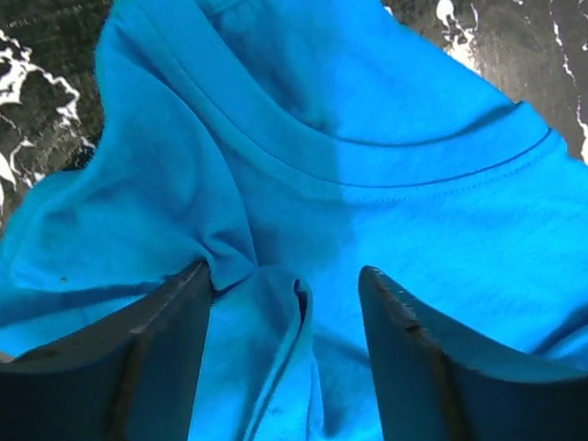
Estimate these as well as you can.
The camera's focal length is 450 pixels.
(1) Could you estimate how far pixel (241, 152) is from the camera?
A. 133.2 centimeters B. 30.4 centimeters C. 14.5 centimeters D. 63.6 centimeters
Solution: C
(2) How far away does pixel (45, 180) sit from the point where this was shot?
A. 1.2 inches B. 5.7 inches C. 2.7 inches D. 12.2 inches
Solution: B
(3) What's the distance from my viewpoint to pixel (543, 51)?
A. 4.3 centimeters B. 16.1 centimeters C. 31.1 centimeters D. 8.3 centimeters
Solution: B
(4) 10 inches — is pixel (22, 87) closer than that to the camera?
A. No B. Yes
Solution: B
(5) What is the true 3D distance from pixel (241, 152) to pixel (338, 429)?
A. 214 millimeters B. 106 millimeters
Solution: B
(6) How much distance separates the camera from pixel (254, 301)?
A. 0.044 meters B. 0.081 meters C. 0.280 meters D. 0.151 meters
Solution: D
